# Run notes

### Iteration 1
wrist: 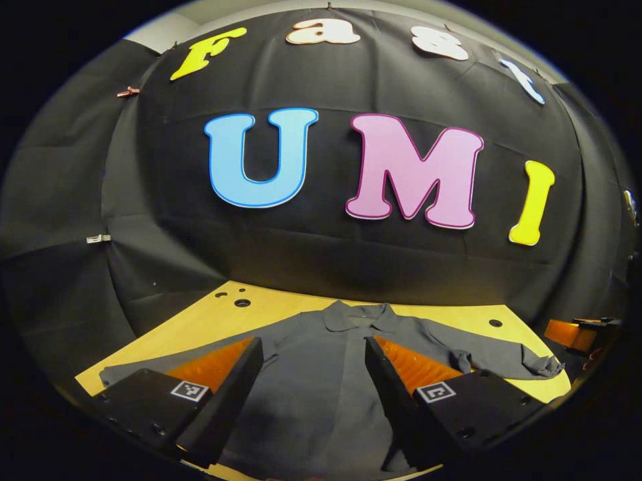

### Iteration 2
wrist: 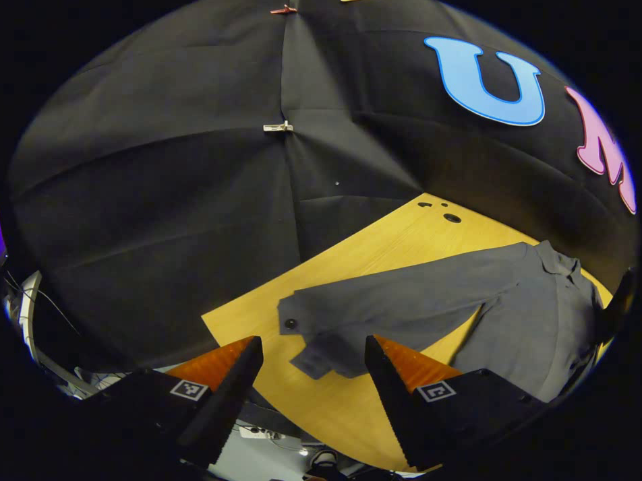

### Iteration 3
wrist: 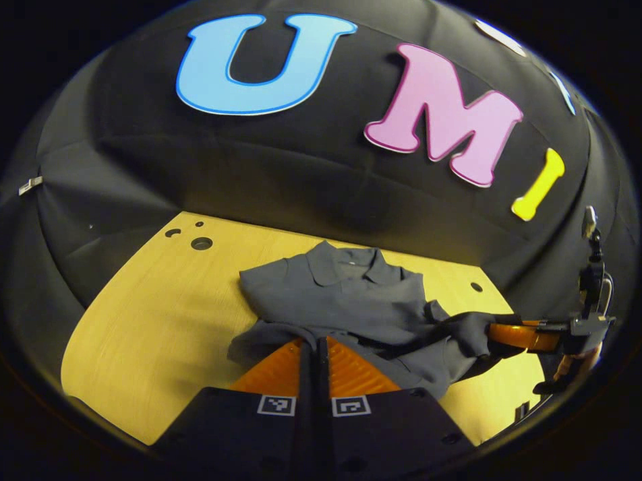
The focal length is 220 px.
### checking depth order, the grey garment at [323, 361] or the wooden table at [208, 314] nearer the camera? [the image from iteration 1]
the grey garment

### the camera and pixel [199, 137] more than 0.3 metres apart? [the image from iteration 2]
yes

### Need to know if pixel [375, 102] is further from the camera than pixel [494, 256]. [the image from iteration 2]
yes

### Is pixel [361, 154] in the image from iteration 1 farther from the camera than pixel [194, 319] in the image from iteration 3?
yes

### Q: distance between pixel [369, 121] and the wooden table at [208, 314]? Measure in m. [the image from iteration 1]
approx. 0.711 metres

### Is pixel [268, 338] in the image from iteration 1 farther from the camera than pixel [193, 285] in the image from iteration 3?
yes

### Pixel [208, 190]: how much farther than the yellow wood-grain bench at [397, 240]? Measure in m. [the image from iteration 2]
approx. 0.094 metres

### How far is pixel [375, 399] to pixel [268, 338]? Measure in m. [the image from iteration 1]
approx. 0.282 metres

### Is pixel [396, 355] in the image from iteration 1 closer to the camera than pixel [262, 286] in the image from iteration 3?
yes

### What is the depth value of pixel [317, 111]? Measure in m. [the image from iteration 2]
approx. 0.593 metres

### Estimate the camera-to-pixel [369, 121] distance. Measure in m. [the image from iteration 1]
approx. 0.423 metres

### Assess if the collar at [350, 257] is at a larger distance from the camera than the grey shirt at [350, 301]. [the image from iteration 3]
yes

